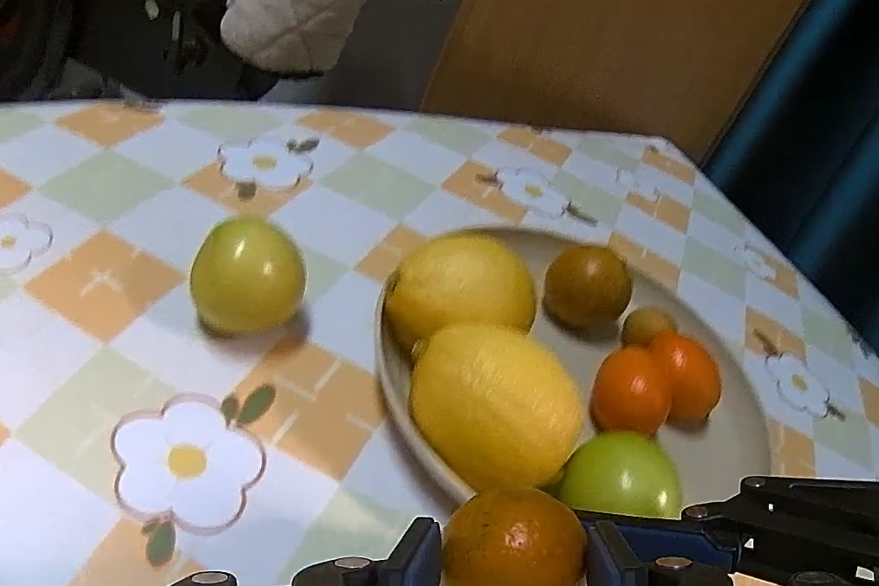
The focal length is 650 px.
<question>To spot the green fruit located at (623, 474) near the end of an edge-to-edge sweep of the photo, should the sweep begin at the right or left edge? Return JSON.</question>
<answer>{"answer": "left"}</answer>
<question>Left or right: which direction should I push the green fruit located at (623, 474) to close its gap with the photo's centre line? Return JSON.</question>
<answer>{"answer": "left"}</answer>
